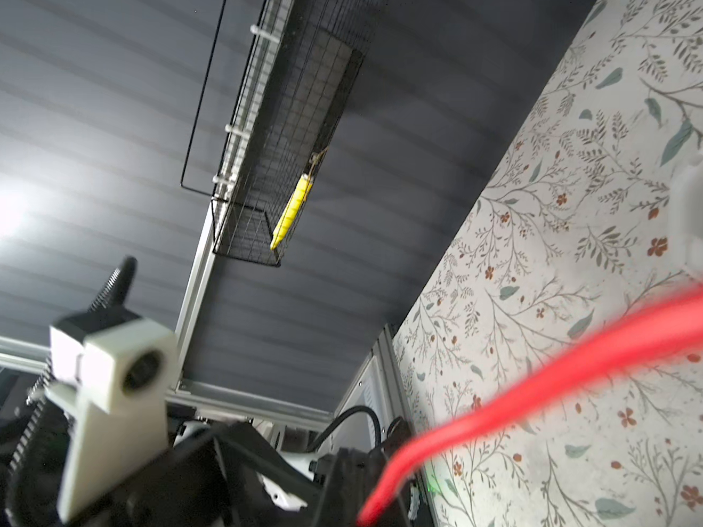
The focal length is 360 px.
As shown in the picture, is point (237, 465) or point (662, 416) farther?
point (662, 416)

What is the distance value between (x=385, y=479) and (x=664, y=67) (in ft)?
1.498

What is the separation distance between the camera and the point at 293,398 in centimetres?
83.6

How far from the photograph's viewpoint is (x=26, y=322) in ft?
2.194

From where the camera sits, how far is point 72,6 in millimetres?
455

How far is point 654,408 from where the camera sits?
0.264 metres

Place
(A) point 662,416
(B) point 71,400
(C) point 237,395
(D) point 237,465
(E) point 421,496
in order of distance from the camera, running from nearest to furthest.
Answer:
(B) point 71,400 → (D) point 237,465 → (A) point 662,416 → (E) point 421,496 → (C) point 237,395

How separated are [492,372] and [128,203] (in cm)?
58.4

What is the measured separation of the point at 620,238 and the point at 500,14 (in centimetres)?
35.0

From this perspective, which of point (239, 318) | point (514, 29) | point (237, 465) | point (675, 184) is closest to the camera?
point (237, 465)

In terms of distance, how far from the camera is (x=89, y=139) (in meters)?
0.530

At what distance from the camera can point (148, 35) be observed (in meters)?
0.476

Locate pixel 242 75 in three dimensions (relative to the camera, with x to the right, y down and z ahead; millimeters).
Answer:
(-146, -237, 492)

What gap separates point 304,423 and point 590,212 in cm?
71.9

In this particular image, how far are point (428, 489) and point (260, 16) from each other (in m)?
0.612

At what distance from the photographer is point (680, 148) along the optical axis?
0.995 feet

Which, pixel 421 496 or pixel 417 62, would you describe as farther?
pixel 417 62

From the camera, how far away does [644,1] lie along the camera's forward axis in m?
0.385

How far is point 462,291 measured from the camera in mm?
534

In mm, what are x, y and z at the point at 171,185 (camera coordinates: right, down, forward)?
(-280, -115, 573)

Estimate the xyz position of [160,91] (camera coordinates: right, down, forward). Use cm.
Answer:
(-26.3, -22.3, 50.8)

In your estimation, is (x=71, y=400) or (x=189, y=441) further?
(x=189, y=441)

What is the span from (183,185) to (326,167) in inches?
8.45
